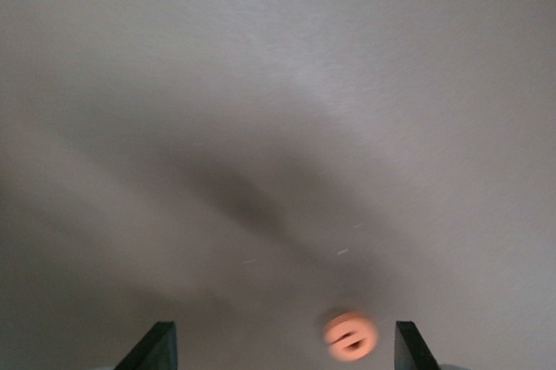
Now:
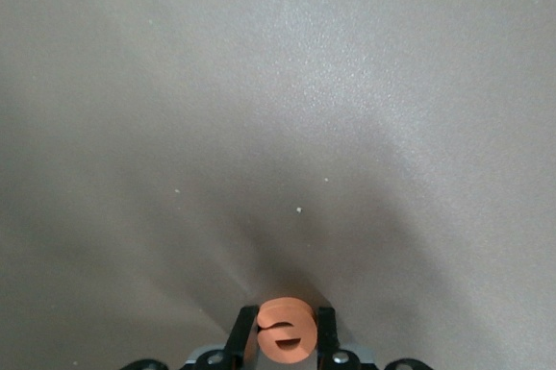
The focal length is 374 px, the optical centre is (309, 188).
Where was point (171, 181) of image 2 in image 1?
[245, 254]
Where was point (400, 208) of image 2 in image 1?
[415, 230]
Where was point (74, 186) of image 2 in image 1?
[171, 277]
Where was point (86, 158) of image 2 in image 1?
[175, 254]
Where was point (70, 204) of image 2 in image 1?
[172, 290]
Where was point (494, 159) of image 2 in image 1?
[474, 180]
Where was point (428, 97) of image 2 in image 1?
[419, 149]
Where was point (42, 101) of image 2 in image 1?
[130, 221]
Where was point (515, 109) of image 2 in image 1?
[482, 142]
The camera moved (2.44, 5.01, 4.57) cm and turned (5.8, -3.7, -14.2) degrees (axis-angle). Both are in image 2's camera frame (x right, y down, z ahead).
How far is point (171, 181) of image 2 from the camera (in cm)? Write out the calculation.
Match in image 1: (245, 254)
Lens distortion: small
With the camera's turn undone = (245, 254) rotated by (-5.8, 3.7, 14.2) degrees = (249, 277)
Shift in y = 277 - 181 = 96 px
Pixels from centre = 277 - 188 = 89 px
Depth = (focal length × move down - pixels from centre × move ahead) / shift = (374 × 5.01 - 89 × 4.57) / 96 = (1873.74 - 406.73) / 96 = 1467.01 / 96 = 15.3 cm
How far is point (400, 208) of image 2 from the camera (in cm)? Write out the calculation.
Match in image 1: (415, 230)
Lens distortion: small
With the camera's turn undone = (415, 230) rotated by (-5.8, 3.7, 14.2) degrees = (425, 299)
Shift in y = 299 - 208 = 91 px
Pixels from centre = 299 - 188 = 111 px
Depth = (focal length × move down - pixels from centre × move ahead) / shift = (374 × 5.01 - 111 × 4.57) / 91 = (1873.74 - 507.27) / 91 = 1366.47 / 91 = 15.0 cm
